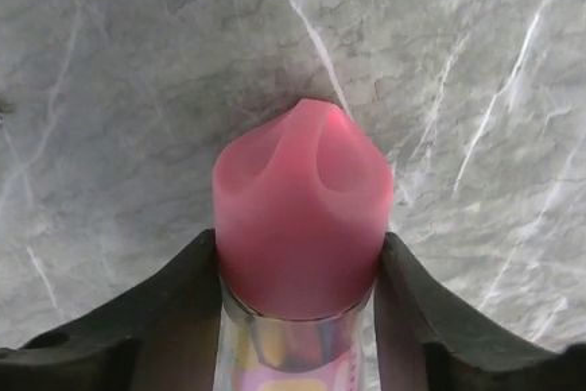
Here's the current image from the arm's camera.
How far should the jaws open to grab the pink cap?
4.0 cm
